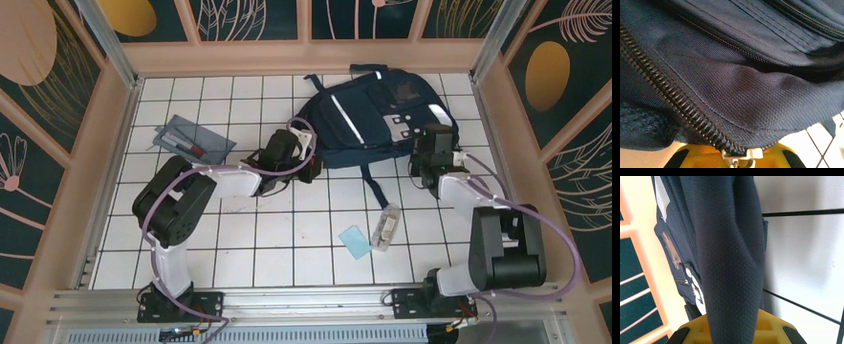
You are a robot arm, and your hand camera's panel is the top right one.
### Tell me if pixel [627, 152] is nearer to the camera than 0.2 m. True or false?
true

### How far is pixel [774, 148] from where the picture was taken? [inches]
2.6 in

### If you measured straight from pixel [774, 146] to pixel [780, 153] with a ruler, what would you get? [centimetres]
0.6 cm

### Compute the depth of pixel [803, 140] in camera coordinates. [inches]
7.4 in

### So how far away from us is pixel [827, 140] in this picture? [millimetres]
210 mm

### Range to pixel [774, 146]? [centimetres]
6.7 cm

